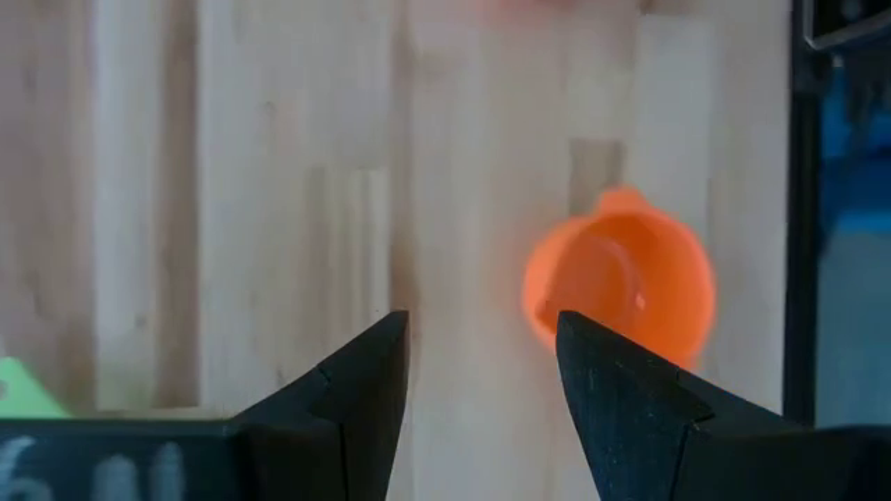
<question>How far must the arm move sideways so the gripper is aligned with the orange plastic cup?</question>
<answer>right by 8.2 centimetres</answer>
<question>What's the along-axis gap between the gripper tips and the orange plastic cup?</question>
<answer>13.0 centimetres</answer>
